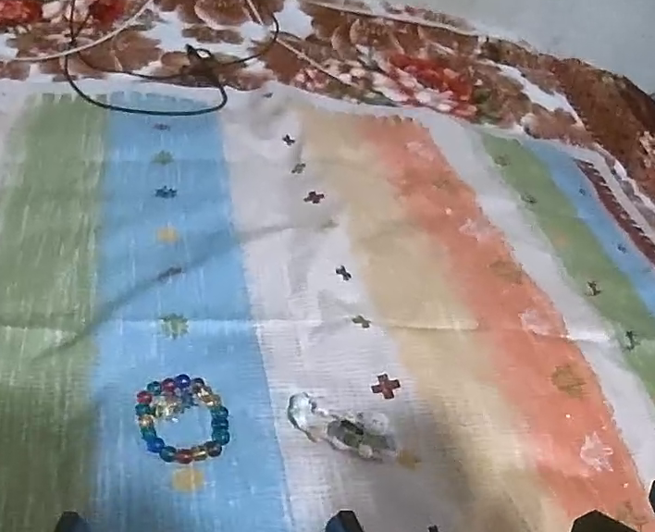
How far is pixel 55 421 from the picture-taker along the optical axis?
305 mm

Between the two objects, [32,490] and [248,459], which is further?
[248,459]

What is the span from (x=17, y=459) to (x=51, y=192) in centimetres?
27.7

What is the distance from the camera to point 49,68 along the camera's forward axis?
674mm

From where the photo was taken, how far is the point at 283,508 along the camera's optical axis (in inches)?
12.07

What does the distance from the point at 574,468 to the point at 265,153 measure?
0.432 meters

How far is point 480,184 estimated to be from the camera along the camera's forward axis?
0.709 metres

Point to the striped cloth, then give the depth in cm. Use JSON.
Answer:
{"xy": [475, 296], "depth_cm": 51.7}

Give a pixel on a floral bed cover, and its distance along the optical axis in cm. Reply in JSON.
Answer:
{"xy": [382, 55], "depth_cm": 89.6}

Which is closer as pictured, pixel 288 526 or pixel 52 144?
pixel 288 526

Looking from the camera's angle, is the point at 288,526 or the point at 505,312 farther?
the point at 505,312

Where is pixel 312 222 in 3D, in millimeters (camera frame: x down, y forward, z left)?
(-40, 527, 13)

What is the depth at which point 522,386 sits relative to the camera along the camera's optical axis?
445mm

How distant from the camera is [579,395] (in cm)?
46.4

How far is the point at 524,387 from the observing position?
1.461 ft

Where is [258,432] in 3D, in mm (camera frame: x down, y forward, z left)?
(104, 343, 42)

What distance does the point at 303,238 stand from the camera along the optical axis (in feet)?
1.649

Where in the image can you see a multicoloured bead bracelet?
(185,421)

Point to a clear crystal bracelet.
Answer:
(345,430)

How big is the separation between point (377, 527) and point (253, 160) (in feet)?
1.316

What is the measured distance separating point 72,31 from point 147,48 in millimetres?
124
